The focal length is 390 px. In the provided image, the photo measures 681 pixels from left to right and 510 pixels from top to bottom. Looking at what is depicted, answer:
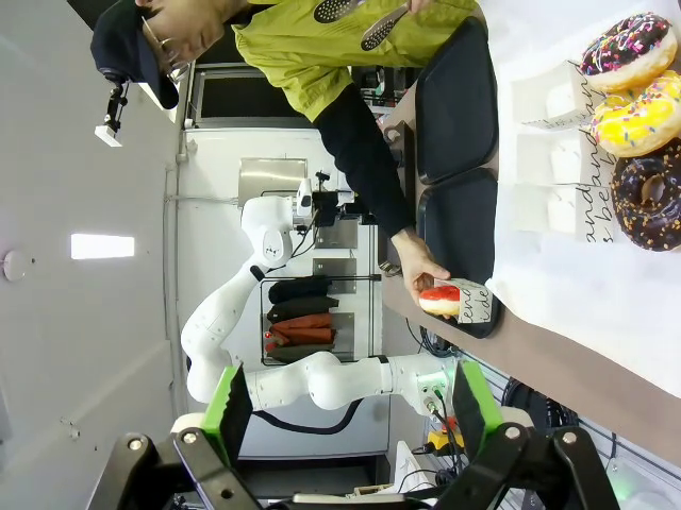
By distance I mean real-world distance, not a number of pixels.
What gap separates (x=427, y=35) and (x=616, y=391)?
0.613 metres

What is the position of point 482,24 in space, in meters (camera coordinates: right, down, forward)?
(0.228, -0.373, 0.486)

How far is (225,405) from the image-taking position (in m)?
0.118

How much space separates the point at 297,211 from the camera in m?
0.901

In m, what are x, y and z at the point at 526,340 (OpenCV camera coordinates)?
(0.246, 0.095, 0.453)

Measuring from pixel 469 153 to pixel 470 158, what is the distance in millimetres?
11

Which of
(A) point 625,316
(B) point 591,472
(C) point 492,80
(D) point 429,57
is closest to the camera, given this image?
(B) point 591,472

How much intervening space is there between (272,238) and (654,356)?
792 millimetres

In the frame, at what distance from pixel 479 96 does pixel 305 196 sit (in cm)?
47.5

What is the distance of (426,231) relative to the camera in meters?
0.785

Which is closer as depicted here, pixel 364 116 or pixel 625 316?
pixel 625 316

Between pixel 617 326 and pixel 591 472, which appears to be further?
pixel 617 326

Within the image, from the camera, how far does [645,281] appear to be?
24.9cm

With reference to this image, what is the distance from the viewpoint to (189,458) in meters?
0.092

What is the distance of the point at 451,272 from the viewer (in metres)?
0.674

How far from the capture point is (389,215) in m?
0.718

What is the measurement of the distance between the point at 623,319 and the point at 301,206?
72.8 cm

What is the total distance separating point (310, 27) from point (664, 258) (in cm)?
58.8

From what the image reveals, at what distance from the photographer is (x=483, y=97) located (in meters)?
0.506

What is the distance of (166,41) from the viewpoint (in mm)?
442

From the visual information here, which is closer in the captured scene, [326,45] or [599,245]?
[599,245]

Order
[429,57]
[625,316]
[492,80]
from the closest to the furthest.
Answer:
1. [625,316]
2. [492,80]
3. [429,57]

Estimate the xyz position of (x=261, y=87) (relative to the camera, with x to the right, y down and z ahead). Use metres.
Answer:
(-0.703, -1.719, 3.405)
